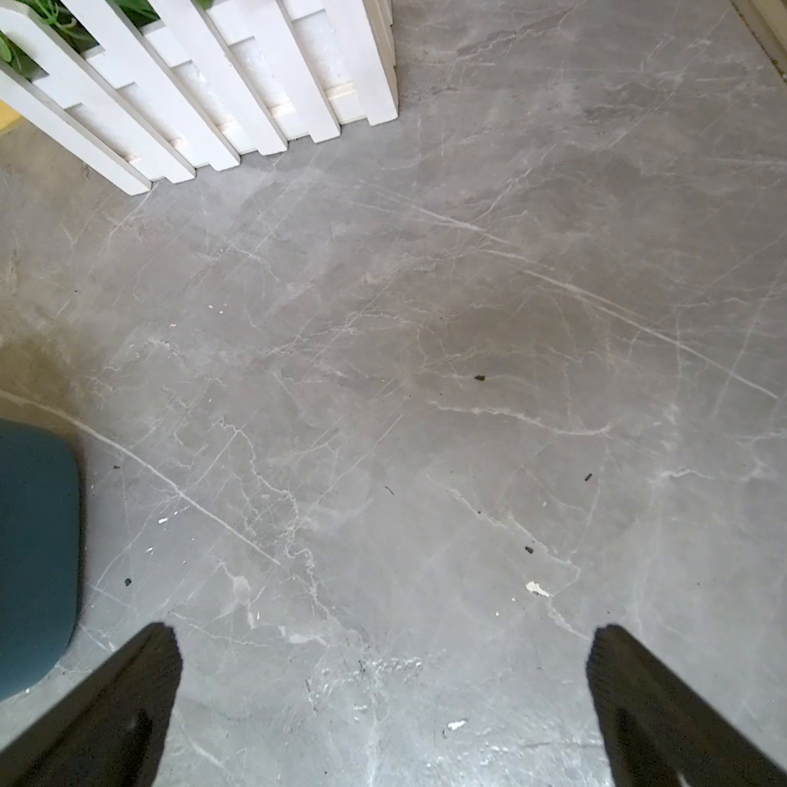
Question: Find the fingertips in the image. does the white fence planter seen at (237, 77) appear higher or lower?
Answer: higher

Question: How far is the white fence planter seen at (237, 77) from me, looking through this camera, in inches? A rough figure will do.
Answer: roughly 9 inches

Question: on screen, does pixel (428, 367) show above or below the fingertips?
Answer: above

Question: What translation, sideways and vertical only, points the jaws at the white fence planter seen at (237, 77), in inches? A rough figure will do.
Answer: left: 3 inches; up: 5 inches

